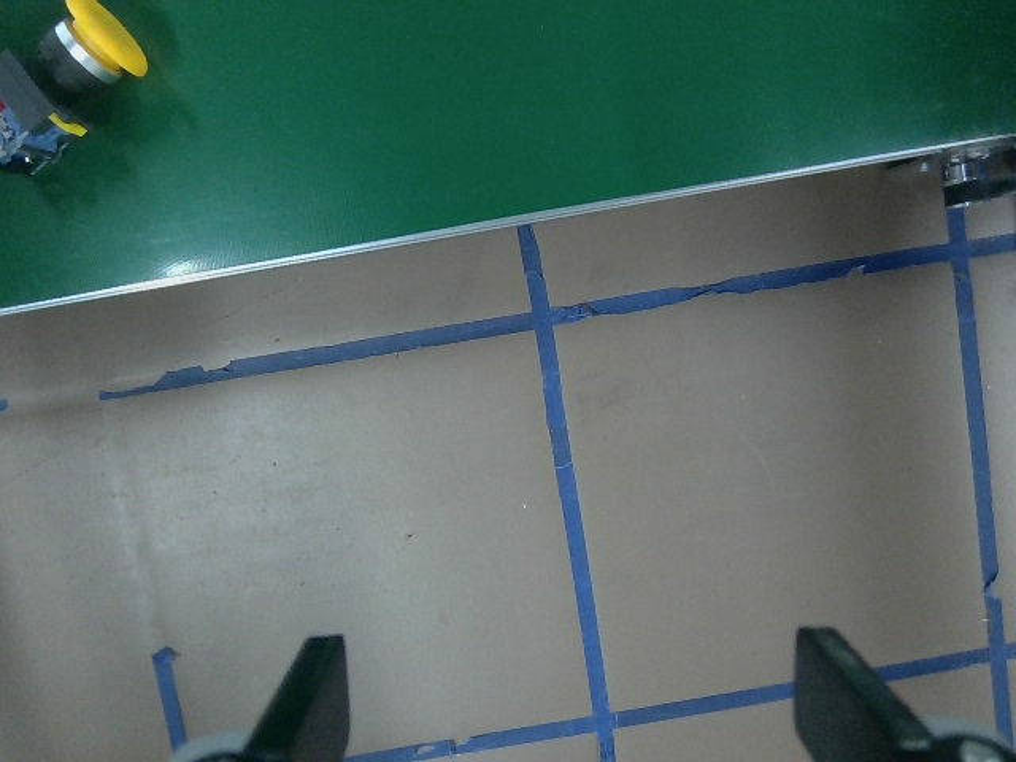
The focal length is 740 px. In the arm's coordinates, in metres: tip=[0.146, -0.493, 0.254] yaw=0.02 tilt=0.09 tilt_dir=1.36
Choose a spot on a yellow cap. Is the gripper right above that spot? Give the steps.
Yellow cap: at (100, 32)
Where the gripper would land: (524, 469)
Offset right in the picture ≈ -0.178 m
Offset up in the picture ≈ 0.206 m
Picture right, in the arm's axes = (cos(yaw), sin(yaw)) = (cos(0.02), sin(0.02)) = (1.000, 0.020)
Picture up, in the arm's axes = (-sin(yaw), cos(yaw)) = (-0.020, 1.000)
Move = offset right * picture right + offset up * picture up = -0.178 * (1.000, 0.020) + 0.206 * (-0.020, 1.000) = (-0.182, 0.202) m
Goal = tip + move = (0.146, -0.493) + (-0.182, 0.202) = (-0.036, -0.291) m
Distance to move = sqrt((-0.182)^2 + 0.202^2) = 0.272 m
Lined up (within 0.02 m)? 0.272 >= 0.02, so no
